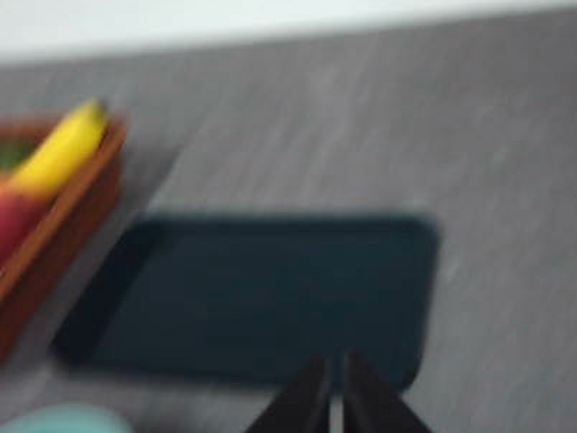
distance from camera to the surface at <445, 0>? 71.6 cm
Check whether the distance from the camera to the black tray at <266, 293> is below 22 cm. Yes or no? no
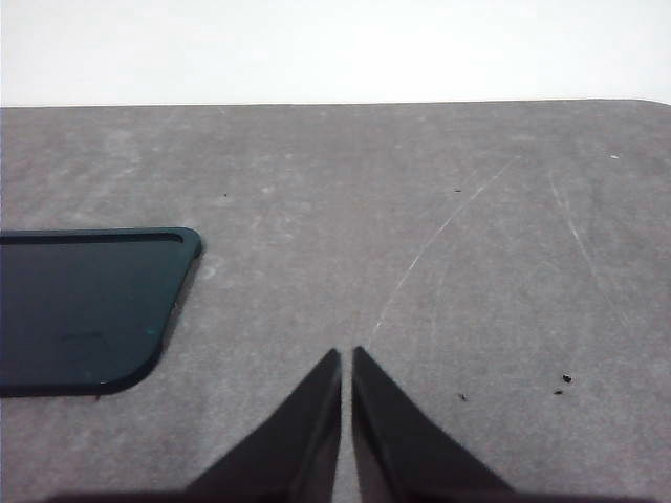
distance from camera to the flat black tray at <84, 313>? 30.6 cm
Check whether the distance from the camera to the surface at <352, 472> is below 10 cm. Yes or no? no
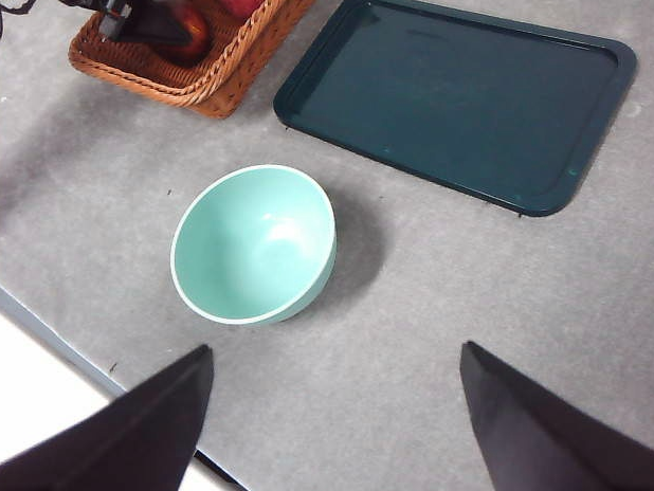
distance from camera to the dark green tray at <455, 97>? 39.3 cm
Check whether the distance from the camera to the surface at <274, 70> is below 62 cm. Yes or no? yes
